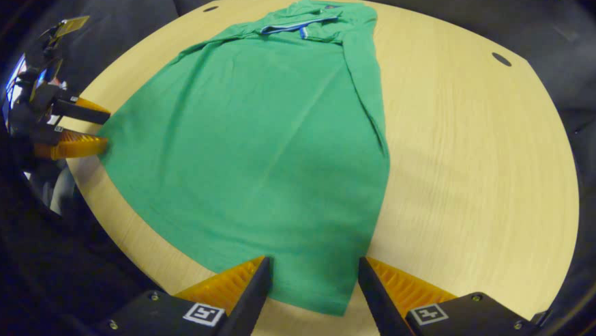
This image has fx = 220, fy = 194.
What's the extra depth of the point at (279, 33) beyond the point at (313, 192)?
11.4 centimeters.
What's the camera depth reading for the point at (205, 203)?
17.0 centimeters.
which of the point at (350, 126) and the point at (324, 213) does the camera see from farther away
The point at (350, 126).
